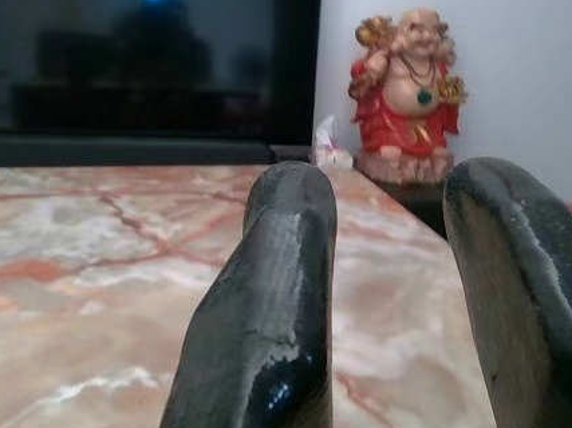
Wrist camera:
Behind the spot at <555, 211>, at a greater camera distance, sits the spot at <430, 395>, by 27.0 cm.
The distance from the camera to the spot at <46, 407> comes out to 32.2 cm.
Behind the spot at <500, 205>, at a greater camera distance, sits the spot at <98, 241>, by 48.1 cm.
The scene depth at the spot at <40, 241> is 55.3 cm.
The distance between the lens and the spot at <430, 404> is 33.5 cm.
The vector from the spot at <500, 205> to the spot at <430, 404> has a length of 29.1 cm.
